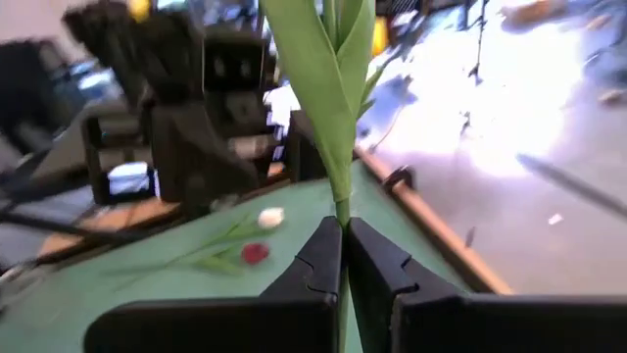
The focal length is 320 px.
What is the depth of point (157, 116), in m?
0.169
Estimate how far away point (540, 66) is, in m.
2.866
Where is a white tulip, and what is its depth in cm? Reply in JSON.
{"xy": [270, 216], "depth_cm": 60.0}
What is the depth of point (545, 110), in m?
2.316
